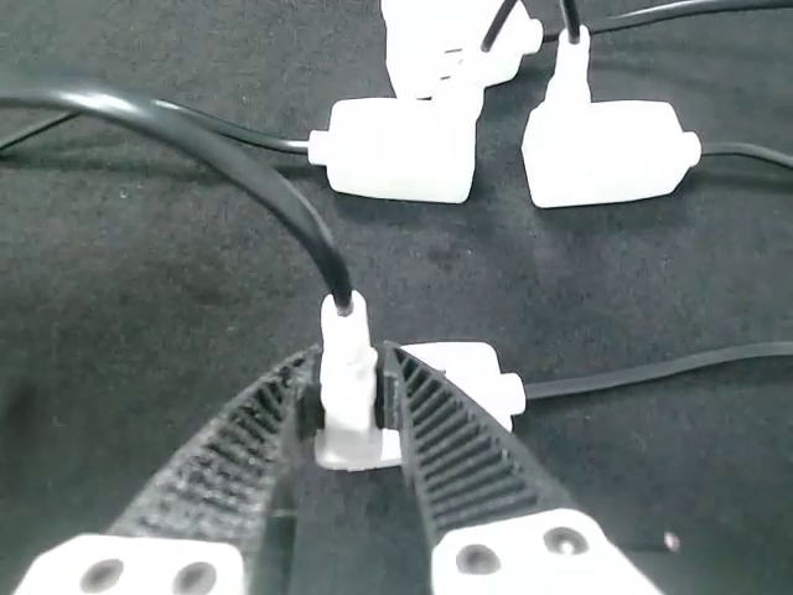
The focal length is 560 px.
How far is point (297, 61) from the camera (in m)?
0.226
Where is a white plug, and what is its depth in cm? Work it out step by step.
Location: (612, 151)
Edges: (535, 203), (628, 100)
Size in pixels = √((628 − 535)² + (203 − 100)²) = 139 px
Real size ≈ 4.3 cm
Depth = focal length × real size / size in pixels = 560 × 4.3 / 139 = 17.3 cm
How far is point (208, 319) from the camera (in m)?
0.179
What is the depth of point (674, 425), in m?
0.162
